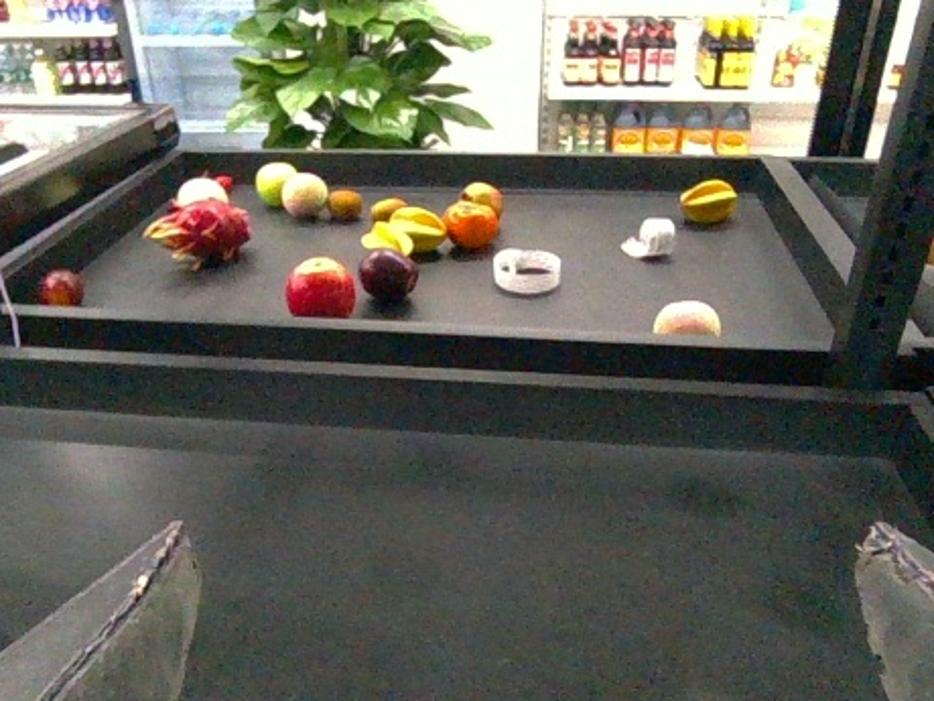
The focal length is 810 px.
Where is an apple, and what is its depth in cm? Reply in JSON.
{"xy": [317, 289], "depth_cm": 107.1}
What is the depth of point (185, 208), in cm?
126.8
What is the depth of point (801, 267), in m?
1.217
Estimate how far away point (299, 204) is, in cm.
142.8
